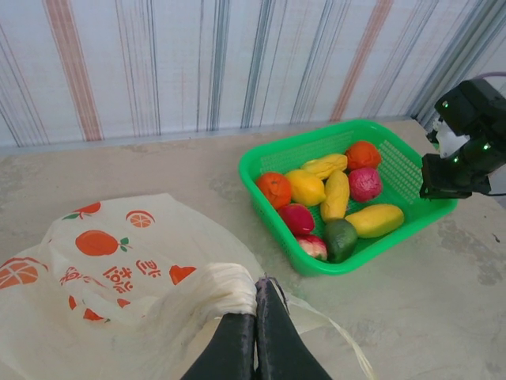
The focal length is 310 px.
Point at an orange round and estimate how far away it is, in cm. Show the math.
Location: (273, 184)
Endpoints: (265, 173), (288, 203)
Size in the image = sqrt((288 - 265)^2 + (203 - 173)^2) = 38 px
True size ≈ 6.8 cm
Depth = focal length * true size / size in the image = 310 * 6.8 / 38 = 55.5 cm
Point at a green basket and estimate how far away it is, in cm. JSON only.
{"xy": [281, 156], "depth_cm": 58.9}
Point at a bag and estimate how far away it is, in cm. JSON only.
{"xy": [99, 305], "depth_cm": 37.2}
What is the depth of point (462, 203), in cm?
69.8
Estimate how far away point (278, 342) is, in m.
0.064
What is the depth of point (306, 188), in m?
0.567
